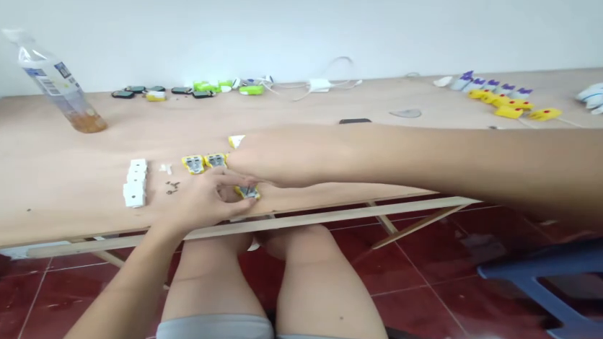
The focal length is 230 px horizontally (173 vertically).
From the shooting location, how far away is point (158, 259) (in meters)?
0.21

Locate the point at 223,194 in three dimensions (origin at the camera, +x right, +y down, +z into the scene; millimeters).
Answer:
(-120, 50, 331)

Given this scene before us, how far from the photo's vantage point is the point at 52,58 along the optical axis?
1.102 feet

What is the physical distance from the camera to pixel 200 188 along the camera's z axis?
0.894 ft

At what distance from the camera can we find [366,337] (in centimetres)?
34.9

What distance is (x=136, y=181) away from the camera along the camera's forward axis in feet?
1.07

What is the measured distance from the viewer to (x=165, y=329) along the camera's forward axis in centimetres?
30.6

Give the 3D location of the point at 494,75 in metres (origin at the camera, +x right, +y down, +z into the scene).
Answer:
(0.550, -0.351, 0.869)

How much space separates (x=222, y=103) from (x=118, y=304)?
606 millimetres

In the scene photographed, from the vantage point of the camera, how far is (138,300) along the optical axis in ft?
0.63

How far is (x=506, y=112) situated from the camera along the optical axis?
2.401 feet

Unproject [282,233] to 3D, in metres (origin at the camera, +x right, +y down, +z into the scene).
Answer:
(-0.056, 0.247, 0.639)

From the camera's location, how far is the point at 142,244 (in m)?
0.22
